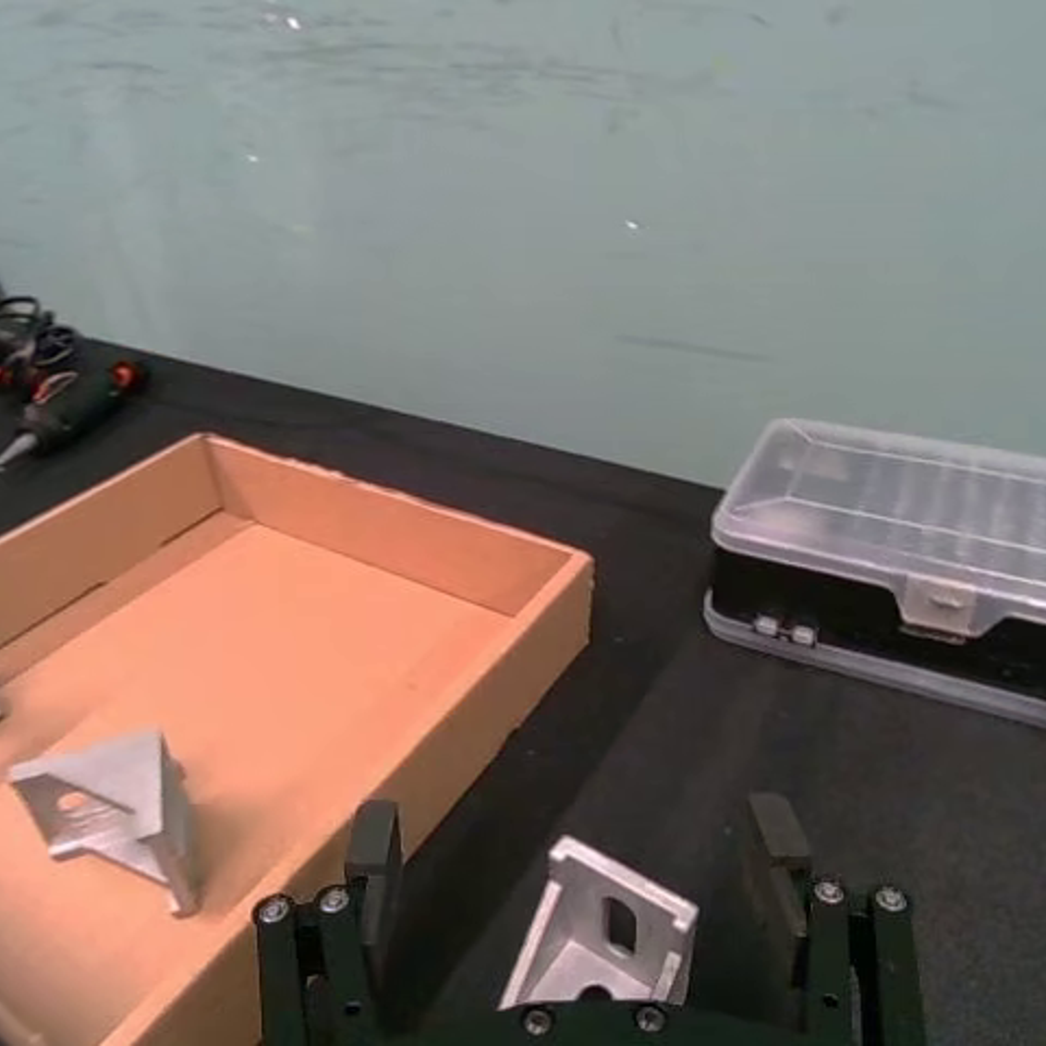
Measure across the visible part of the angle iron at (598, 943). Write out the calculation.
Actual span ≈ 3.6 cm
Opposite edges: (533, 922), (688, 973)
Span in the image = √((688 − 533)² + (973 − 922)²) = 163 px
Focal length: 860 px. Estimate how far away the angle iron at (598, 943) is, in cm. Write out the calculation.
Distance = focal length × actual span ÷ span in the image = 860 × 3.6 ÷ 163 = 19.0 cm
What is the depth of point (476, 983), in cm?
21.5
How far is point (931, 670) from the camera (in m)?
0.284
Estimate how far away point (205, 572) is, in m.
0.368
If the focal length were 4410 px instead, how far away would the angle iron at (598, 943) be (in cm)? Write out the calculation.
Distance = focal length × actual span ÷ span in the image = 4410 × 3.6 ÷ 163 = 97.4 cm
